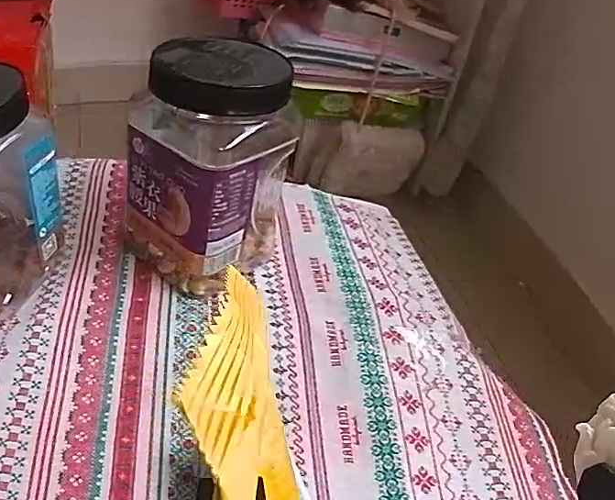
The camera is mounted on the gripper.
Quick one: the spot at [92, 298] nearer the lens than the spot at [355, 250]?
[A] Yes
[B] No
[A] Yes

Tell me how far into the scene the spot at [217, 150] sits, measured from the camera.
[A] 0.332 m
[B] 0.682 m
[A] 0.332 m

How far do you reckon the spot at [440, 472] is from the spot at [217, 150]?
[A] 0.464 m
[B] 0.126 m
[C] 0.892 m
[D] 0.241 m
[D] 0.241 m

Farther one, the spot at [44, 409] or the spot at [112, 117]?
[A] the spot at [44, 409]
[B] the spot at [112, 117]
[B] the spot at [112, 117]

